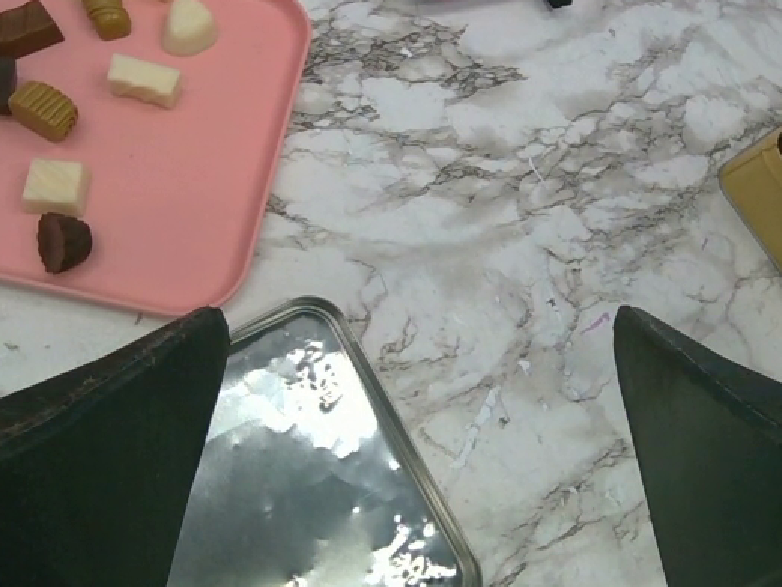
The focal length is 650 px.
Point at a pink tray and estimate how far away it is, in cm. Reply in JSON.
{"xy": [182, 170], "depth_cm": 35.8}
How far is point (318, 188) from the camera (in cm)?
38.7
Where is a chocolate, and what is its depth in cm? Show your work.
Position in the image: (15, 27)
Opposite edges: (12, 8), (28, 54)
Apparent size = √((28 - 12)² + (54 - 8)²) = 49 px
Real size ≈ 2.4 cm
Distance = focal length · real size / apparent size = 650 · 2.4 / 49 = 31.8 cm
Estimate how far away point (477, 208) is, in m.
0.422
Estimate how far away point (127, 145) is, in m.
0.352
